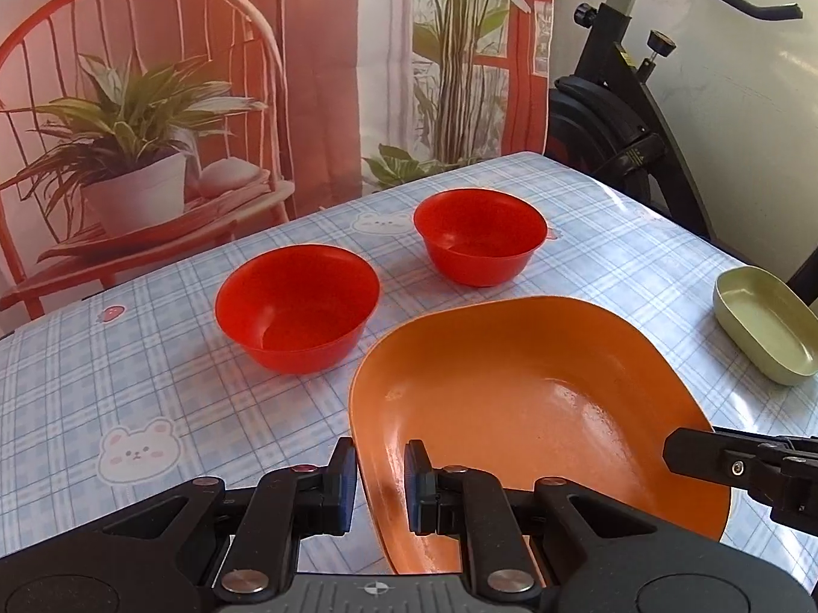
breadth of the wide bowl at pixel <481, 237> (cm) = 10.3
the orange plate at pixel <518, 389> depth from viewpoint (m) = 0.195
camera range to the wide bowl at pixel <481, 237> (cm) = 39.7
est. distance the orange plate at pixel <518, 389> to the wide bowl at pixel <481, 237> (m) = 0.235
